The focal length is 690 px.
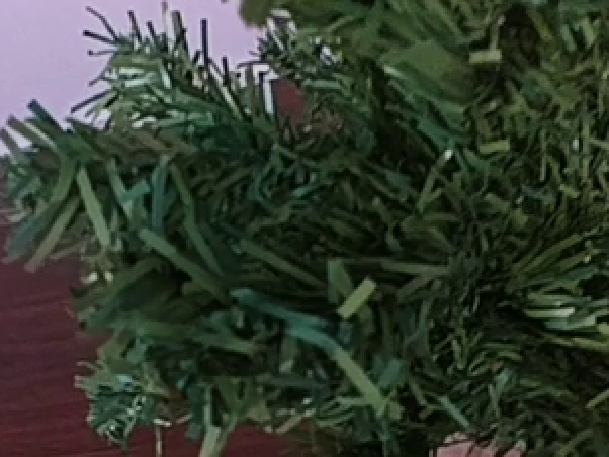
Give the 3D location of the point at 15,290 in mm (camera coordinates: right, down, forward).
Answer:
(-233, 47, 519)

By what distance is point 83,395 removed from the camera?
0.436 meters

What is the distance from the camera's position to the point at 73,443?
412 mm

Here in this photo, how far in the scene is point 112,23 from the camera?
1.912 ft

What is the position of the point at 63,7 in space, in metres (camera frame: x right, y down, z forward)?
(-0.208, -0.201, 0.564)

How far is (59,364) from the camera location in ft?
1.499

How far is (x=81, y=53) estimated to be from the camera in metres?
0.604

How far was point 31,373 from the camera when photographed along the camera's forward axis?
0.460m

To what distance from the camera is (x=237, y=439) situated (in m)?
0.387

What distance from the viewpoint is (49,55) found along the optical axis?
601 mm

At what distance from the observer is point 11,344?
48.2 cm
